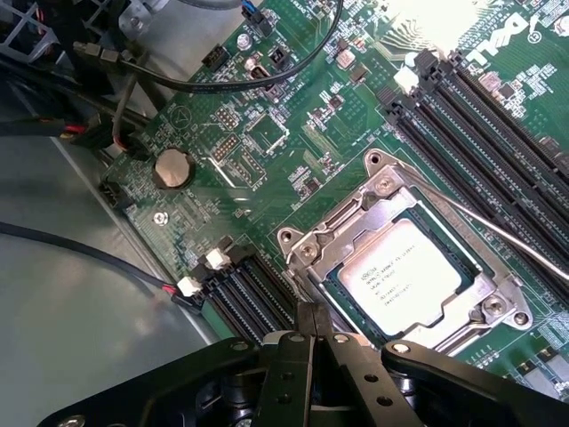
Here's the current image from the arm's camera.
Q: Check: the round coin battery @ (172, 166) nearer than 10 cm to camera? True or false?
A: False
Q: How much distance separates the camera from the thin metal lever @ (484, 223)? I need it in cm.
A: 13.7 cm or so.
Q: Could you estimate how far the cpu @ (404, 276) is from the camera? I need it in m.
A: It's 0.153 m away.
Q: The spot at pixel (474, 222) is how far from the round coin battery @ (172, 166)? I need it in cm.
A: Estimated: 14.6 cm.
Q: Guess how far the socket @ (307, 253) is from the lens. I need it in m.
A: Roughly 0.165 m from the viewpoint.
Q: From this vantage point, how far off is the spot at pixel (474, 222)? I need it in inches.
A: It's about 6.0 in away.
